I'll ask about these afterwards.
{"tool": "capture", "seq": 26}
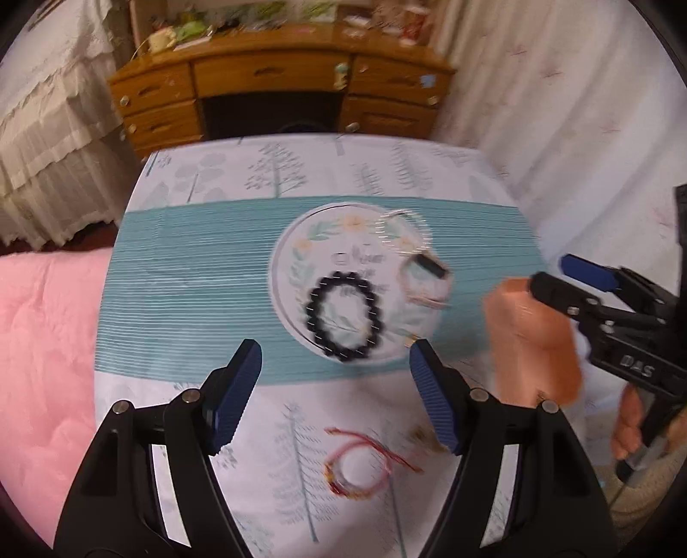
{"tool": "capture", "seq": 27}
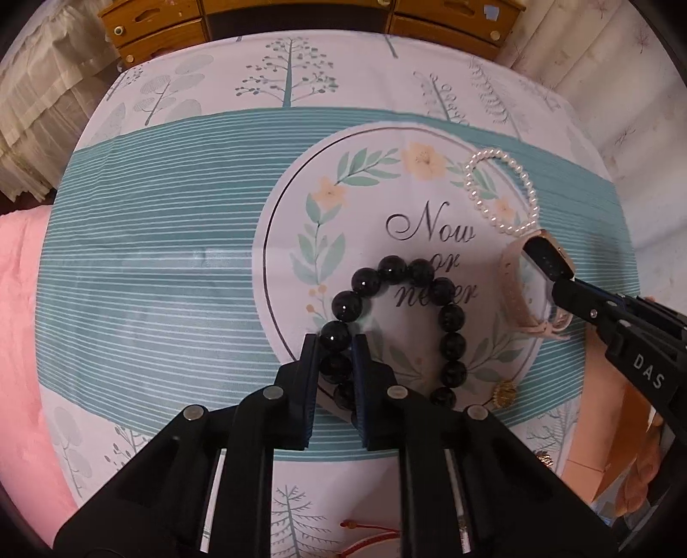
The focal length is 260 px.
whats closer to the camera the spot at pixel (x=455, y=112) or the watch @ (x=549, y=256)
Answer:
The watch @ (x=549, y=256).
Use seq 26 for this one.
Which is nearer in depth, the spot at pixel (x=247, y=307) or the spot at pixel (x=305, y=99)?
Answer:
The spot at pixel (x=247, y=307).
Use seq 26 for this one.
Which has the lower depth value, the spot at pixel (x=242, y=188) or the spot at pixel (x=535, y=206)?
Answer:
The spot at pixel (x=242, y=188).
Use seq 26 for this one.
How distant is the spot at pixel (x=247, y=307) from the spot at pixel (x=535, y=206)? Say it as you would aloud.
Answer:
Sixty-two centimetres.
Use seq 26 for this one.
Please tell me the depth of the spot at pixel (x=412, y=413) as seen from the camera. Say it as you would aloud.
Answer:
Twenty-three centimetres.
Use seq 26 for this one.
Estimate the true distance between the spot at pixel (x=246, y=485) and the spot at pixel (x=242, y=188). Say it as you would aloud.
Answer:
Thirty-six centimetres.
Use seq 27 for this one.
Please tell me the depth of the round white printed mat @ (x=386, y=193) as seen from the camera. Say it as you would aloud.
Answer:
Fifteen centimetres.
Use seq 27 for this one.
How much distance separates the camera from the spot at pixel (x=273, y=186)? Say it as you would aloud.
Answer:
Fifteen centimetres.
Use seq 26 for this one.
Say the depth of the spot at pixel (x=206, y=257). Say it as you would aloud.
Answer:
Twenty-eight centimetres.
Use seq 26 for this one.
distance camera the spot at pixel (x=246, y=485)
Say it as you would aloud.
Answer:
Eighteen centimetres.
